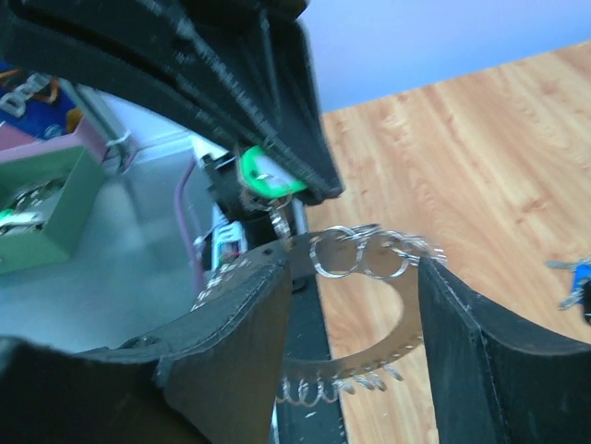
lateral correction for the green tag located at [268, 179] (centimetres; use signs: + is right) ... -2.8
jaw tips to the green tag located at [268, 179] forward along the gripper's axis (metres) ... 0.029
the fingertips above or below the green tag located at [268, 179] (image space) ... below
